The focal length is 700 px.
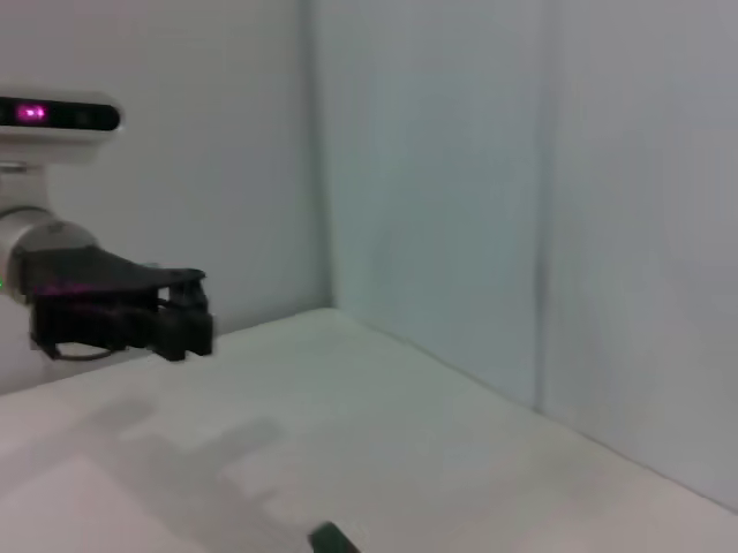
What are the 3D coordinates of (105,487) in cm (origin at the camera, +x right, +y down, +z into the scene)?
(-22.9, 17.7, 59.5)

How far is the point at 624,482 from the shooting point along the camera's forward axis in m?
0.578

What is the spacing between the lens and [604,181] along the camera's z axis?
557 millimetres

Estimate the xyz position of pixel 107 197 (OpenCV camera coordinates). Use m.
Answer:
(-0.316, -0.095, 0.827)

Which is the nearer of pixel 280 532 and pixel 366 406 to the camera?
pixel 280 532

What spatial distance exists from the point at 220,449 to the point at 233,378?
0.148m

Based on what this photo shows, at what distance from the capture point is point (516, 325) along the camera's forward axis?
0.687 meters

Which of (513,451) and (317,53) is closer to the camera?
(513,451)

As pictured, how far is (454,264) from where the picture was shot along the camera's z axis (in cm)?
75.0

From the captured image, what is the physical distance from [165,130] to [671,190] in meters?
0.586

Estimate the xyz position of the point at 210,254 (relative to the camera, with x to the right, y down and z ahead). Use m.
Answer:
(-0.217, -0.032, 0.912)

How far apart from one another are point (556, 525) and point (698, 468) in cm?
12.1

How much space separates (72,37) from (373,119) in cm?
34.1

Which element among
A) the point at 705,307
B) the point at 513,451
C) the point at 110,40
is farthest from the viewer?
the point at 110,40

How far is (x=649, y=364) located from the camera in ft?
1.842

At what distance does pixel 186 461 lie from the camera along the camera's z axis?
62.8 cm

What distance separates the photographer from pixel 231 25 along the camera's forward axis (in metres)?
0.856

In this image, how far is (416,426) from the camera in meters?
0.673

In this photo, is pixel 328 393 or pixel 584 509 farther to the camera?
pixel 328 393

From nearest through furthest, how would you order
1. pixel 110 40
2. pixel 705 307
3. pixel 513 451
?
pixel 705 307 → pixel 513 451 → pixel 110 40

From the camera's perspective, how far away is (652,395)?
567 millimetres

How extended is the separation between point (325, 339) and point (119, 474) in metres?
0.326

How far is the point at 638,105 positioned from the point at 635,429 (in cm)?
26.5
